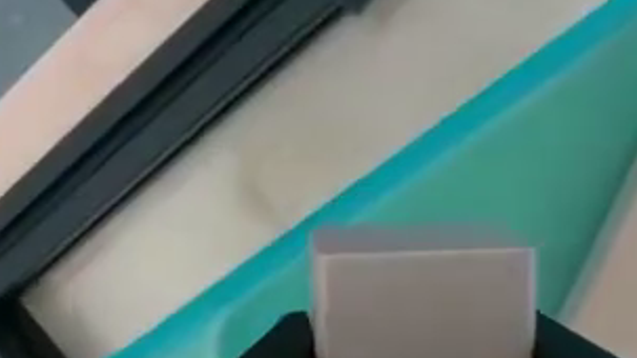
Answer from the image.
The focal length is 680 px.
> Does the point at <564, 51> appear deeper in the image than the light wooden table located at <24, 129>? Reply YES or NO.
NO.
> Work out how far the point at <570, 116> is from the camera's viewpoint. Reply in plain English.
6.6 inches from the camera.
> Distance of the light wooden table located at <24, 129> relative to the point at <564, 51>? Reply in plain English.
About 5.8 inches, straight-line.
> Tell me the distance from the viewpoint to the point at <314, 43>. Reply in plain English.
Looks like 7.1 inches.
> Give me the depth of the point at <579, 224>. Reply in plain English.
The depth is 6.7 inches.
